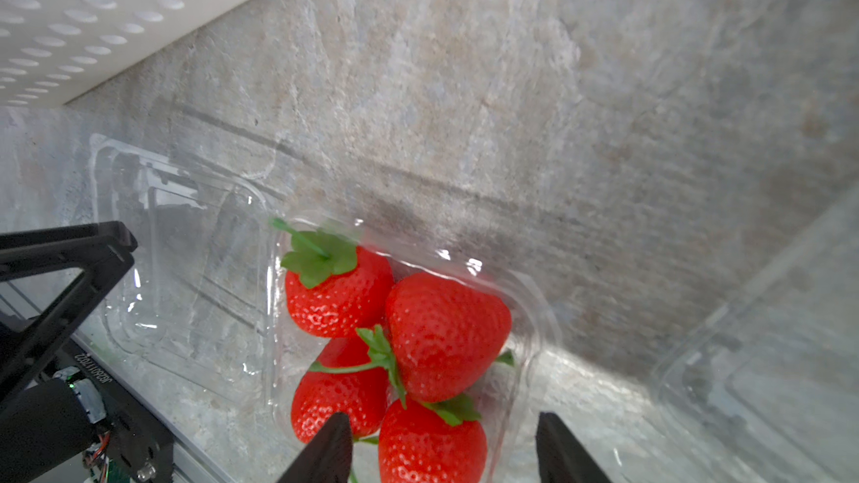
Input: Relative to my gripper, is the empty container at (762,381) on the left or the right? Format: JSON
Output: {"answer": "right"}
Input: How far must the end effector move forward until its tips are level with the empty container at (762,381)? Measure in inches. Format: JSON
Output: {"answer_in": 0.4}
